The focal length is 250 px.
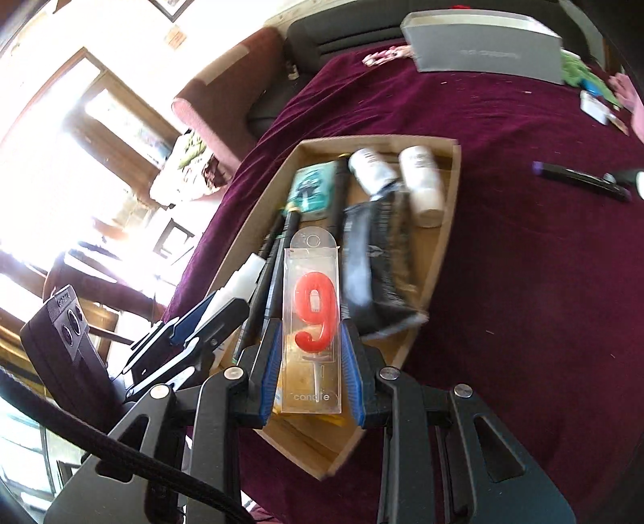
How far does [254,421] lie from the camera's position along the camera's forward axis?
0.06 m

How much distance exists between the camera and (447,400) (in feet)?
0.21

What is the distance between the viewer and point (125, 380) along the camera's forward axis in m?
0.13

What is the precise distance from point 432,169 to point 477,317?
0.428 feet

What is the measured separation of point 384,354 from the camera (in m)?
0.17

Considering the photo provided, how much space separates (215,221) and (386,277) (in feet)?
0.95

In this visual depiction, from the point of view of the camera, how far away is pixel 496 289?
0.493 ft

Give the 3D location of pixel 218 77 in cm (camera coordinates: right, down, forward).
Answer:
(-47.8, -98.1, 96.9)

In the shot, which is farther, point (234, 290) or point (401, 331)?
point (234, 290)

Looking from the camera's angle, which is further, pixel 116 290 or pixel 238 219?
pixel 116 290

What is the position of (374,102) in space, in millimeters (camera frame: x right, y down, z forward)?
(103, -253, 320)

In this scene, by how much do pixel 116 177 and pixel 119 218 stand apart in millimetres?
491

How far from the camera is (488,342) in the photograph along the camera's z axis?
0.14 metres

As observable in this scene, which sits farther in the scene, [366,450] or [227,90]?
[227,90]

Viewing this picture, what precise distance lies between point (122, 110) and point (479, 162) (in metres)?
3.37

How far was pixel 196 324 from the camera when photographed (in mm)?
188

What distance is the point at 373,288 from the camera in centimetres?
15.7

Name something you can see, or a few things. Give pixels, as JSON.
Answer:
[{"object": "clear candle packet", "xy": [311, 321]}]
